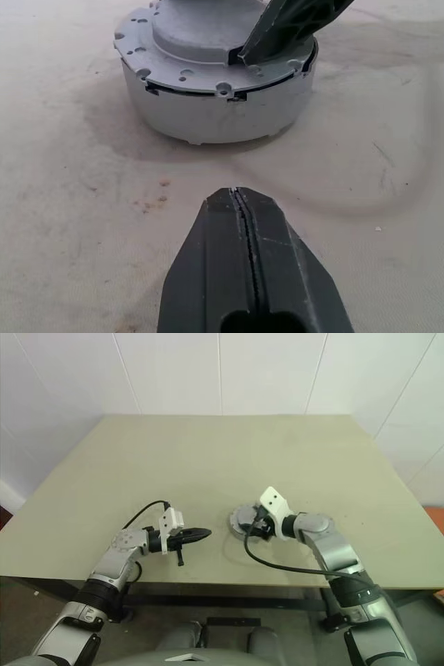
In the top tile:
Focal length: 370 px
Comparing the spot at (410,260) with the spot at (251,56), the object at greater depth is the spot at (251,56).
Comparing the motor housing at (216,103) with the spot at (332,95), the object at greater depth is the spot at (332,95).
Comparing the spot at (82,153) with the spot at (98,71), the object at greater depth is the spot at (98,71).
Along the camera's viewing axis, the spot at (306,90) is 16 centimeters out.
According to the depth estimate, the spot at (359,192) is 15 centimeters from the camera.
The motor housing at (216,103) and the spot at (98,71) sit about 9 centimeters from each other.
